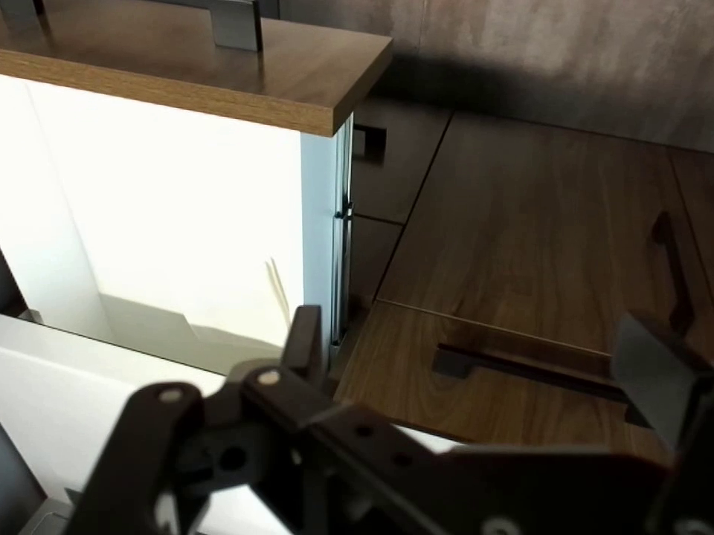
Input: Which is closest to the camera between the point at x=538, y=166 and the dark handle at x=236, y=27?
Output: The dark handle at x=236, y=27.
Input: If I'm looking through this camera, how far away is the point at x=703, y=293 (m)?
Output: ~0.647 metres.
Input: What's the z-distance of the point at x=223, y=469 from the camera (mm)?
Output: ~114 millimetres.
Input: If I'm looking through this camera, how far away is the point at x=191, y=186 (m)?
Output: ~0.482 metres.
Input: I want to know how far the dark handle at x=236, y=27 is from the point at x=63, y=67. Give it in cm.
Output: ~11.5 centimetres.
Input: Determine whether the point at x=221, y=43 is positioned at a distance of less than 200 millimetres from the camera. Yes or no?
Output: No.
